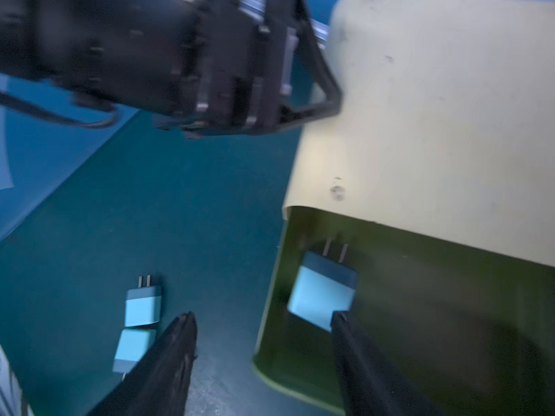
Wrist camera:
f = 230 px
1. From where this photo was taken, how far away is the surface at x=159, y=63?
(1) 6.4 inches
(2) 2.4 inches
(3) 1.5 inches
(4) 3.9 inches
(4) 3.9 inches
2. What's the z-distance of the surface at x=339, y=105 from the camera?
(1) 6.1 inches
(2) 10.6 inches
(1) 6.1 inches
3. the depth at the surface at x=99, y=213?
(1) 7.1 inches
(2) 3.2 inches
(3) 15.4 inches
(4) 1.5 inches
(3) 15.4 inches
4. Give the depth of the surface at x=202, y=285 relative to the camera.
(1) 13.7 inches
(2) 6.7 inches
(1) 13.7 inches
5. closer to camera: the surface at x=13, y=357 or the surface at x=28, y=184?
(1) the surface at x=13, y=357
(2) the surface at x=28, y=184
(1) the surface at x=13, y=357
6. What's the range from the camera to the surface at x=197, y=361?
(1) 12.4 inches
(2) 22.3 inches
(1) 12.4 inches
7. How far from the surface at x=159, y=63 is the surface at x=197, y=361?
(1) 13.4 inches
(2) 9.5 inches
(1) 13.4 inches
